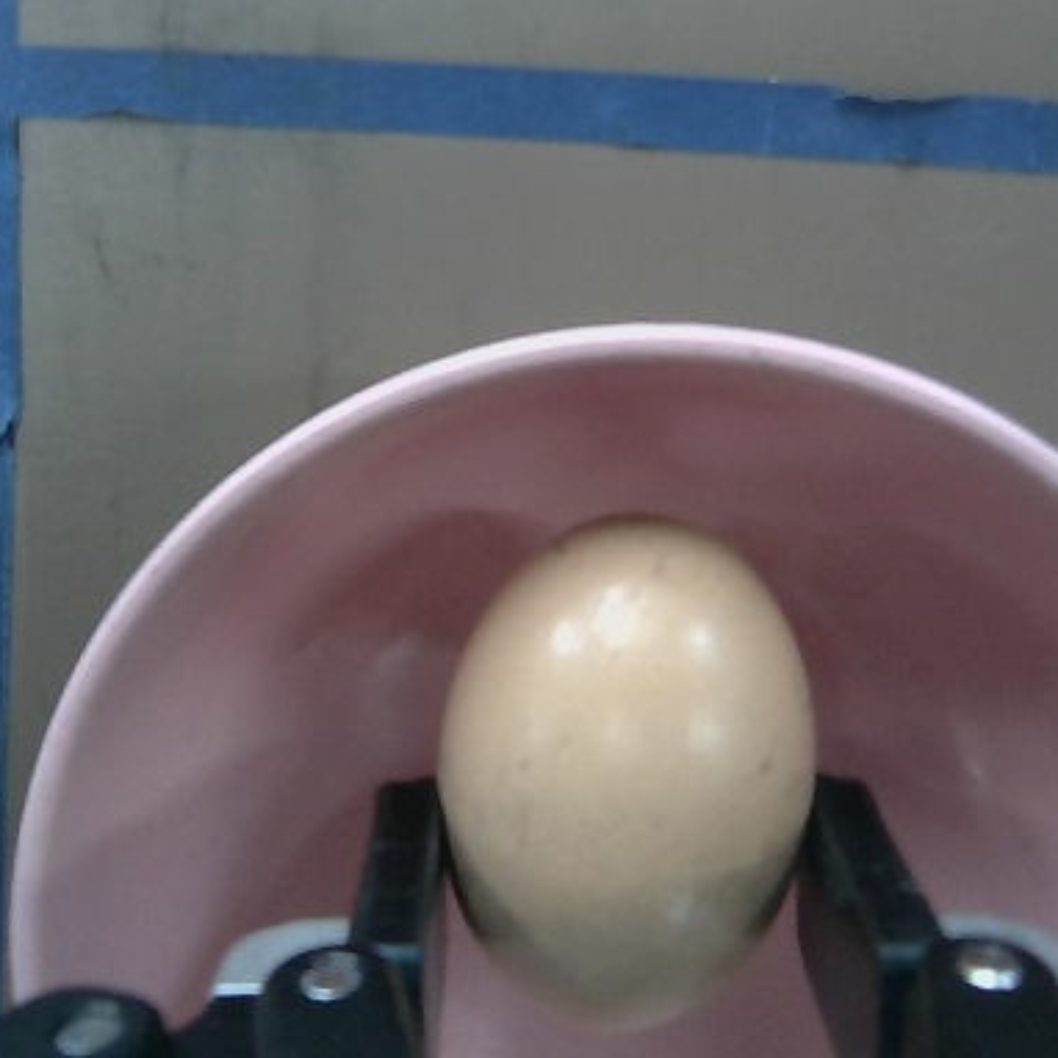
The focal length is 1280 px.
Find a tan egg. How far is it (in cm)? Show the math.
Position in the image: (630, 768)
Edges: (554, 994), (697, 534)
Size in pixels = sqrt((697 - 554)^2 + (994 - 534)^2) = 482 px
True size: about 5.4 cm
Distance = focal length * true size / size in pixels = 1280 * 5.4 / 482 = 14.3 cm
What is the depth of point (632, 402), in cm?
14.3
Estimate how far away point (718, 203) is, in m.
0.179
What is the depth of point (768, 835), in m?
0.137
